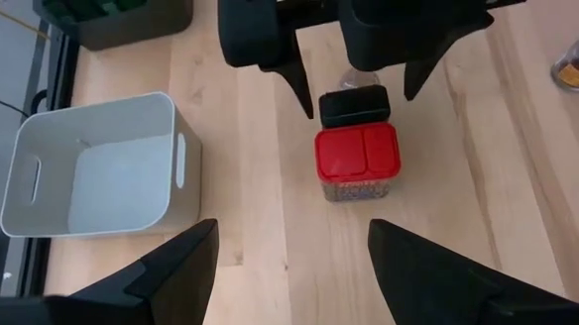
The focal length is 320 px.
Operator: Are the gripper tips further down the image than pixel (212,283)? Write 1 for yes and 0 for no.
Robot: 0
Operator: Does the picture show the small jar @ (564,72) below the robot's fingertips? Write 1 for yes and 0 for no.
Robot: 0
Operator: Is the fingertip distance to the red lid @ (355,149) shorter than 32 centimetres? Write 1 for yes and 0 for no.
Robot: 1
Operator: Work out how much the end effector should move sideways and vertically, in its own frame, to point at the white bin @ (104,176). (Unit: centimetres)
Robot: 21.4 centimetres left, 7.8 centimetres down
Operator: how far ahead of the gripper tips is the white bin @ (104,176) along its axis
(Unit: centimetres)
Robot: 28.6 centimetres
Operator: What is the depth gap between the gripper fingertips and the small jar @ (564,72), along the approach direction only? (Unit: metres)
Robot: 0.222 metres
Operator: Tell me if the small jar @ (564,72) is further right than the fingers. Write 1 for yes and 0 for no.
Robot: 1
